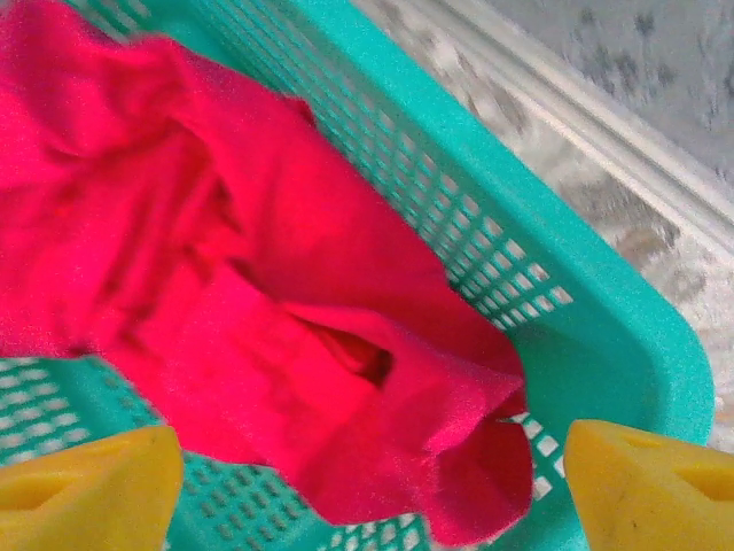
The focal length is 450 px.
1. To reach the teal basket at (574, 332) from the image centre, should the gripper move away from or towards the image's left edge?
away from
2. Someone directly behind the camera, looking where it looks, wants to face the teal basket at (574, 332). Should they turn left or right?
right
